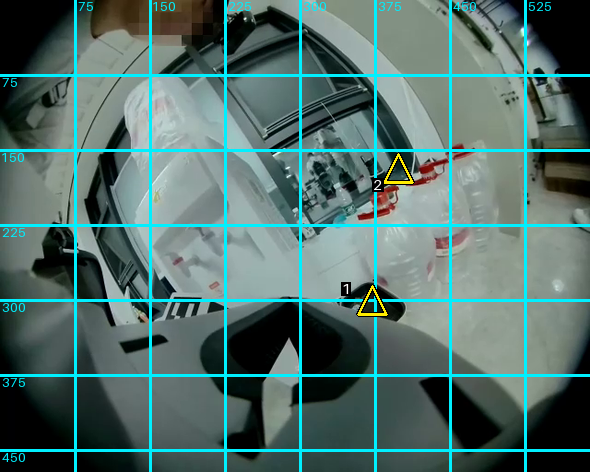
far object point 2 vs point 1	point 2
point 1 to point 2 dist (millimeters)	1069
